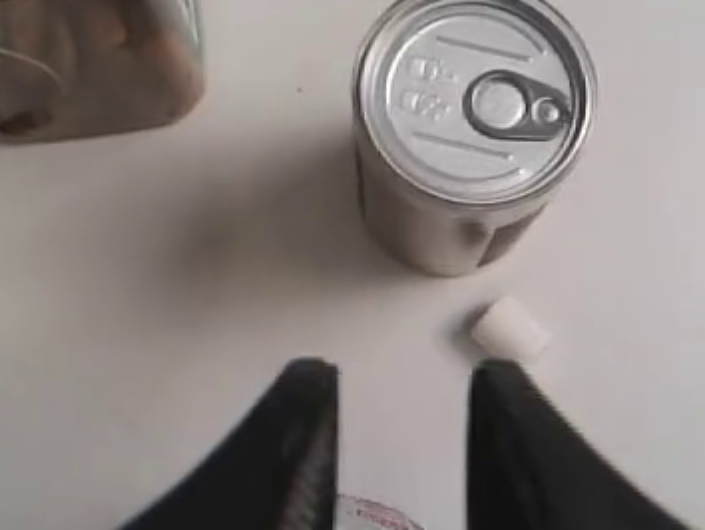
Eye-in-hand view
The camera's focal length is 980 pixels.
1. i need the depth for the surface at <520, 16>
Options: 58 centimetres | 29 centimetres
29 centimetres
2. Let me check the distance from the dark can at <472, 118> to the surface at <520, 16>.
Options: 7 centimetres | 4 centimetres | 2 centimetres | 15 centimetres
4 centimetres
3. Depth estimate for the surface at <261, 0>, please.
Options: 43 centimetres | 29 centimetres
43 centimetres
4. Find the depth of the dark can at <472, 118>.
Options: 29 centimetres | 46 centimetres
29 centimetres
